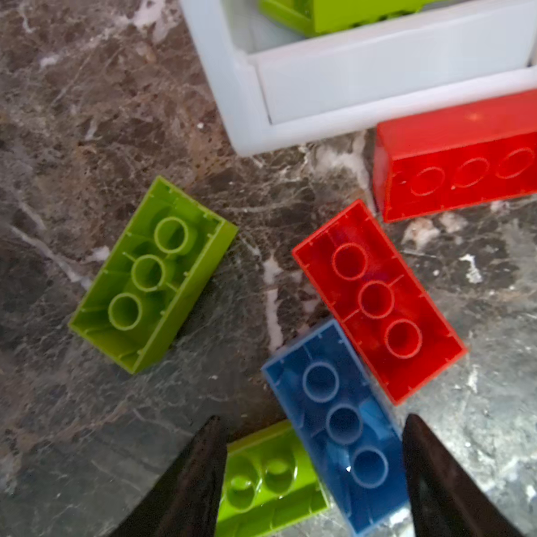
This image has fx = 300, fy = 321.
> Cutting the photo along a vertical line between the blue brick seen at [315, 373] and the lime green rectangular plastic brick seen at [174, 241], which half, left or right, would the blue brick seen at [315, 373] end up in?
Right.
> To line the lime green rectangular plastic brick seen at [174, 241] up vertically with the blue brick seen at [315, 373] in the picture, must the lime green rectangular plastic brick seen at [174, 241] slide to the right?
Yes.
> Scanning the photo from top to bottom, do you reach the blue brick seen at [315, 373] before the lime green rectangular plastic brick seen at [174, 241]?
No.
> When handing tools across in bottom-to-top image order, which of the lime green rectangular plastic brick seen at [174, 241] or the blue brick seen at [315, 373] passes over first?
The blue brick.
